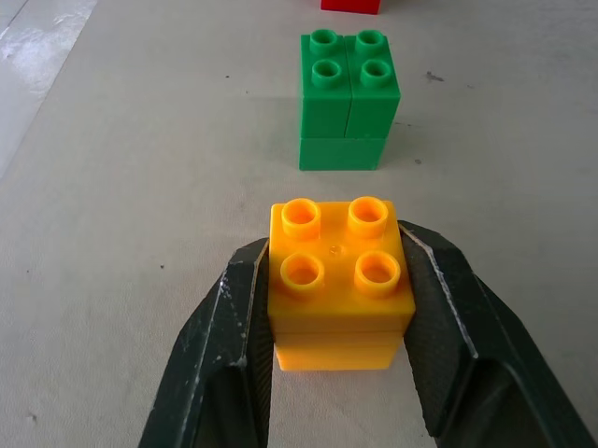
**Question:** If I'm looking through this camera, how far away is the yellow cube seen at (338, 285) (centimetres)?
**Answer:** 8.0

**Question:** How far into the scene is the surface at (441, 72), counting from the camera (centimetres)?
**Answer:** 15.7

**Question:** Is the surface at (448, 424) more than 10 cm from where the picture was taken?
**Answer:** no

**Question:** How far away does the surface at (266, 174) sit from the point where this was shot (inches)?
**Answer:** 5.1

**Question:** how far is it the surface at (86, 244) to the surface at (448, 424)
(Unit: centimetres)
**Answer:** 11.3

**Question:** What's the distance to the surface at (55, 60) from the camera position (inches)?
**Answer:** 6.2

